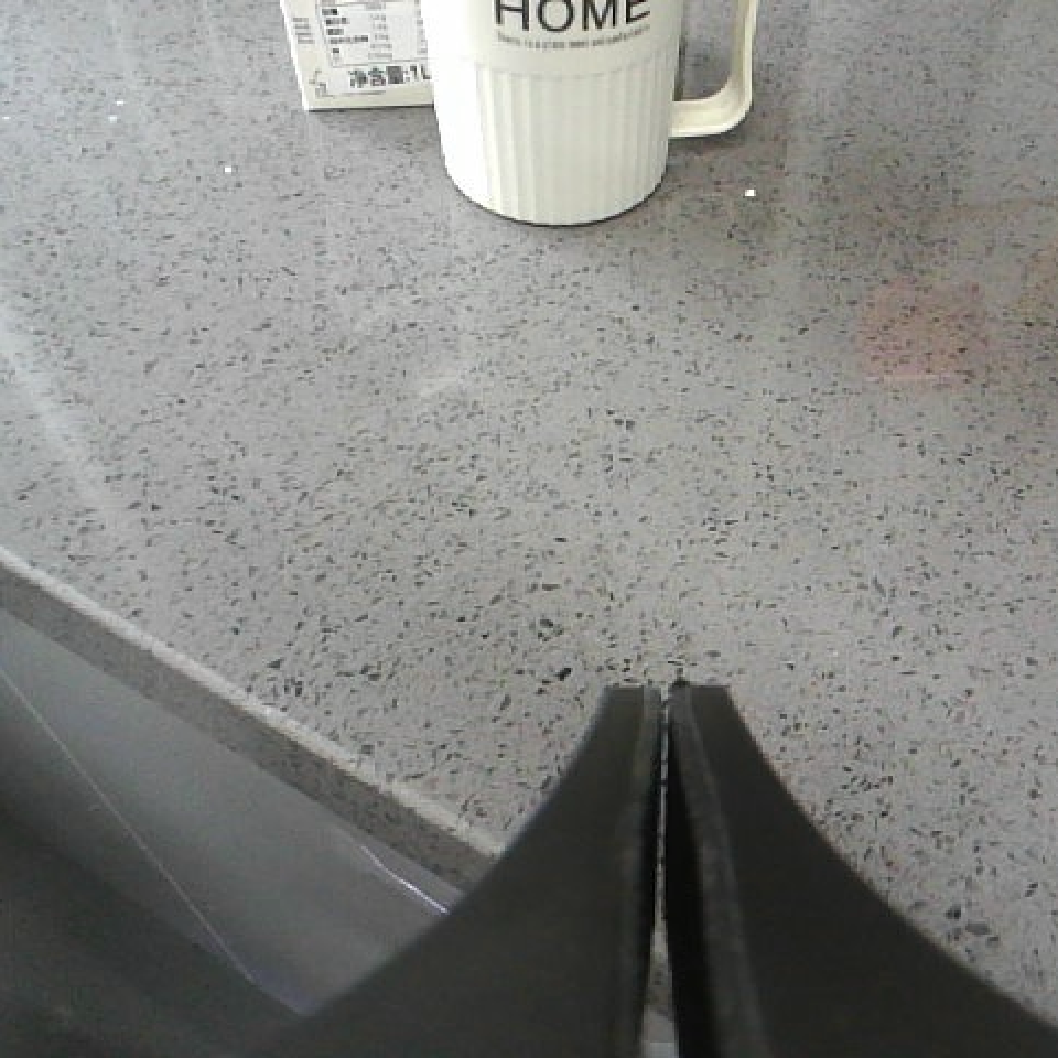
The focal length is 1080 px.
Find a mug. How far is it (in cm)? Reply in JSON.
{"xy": [563, 100], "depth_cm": 29.5}
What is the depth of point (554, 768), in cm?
22.5
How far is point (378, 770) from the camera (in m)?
0.222
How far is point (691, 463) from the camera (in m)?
0.276
